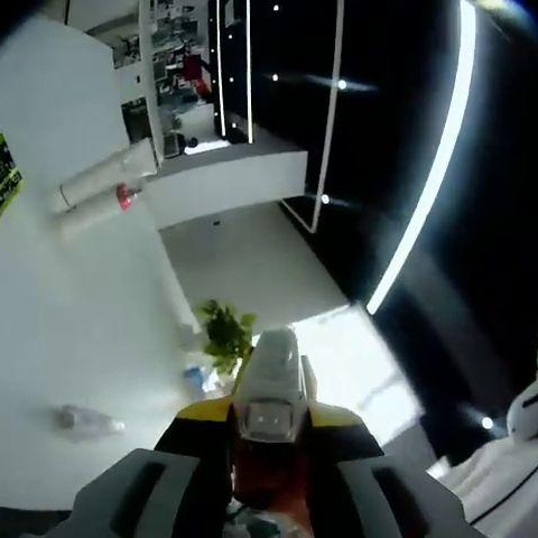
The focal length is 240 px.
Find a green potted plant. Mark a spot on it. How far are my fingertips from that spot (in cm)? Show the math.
Where the fingertips would meet: pixel (267, 383), depth ≈ 12.4 cm
Green potted plant: pixel (228, 333), depth ≈ 114.5 cm
Forward = object depth - fingertip depth = 114.5 - 12.4 = 102.1 cm
Right of the fingertips ≈ -21.6 cm
Down from the fingertips ≈ 15.2 cm
Total distance = sqrt(forward^2 + right^2 + down^2) = sqrt(102.1^2 + (-21.6)^2 + 15.2^2) = 105.5 cm
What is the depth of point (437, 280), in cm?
187.0
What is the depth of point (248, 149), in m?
2.570
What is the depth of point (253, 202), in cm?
294.2
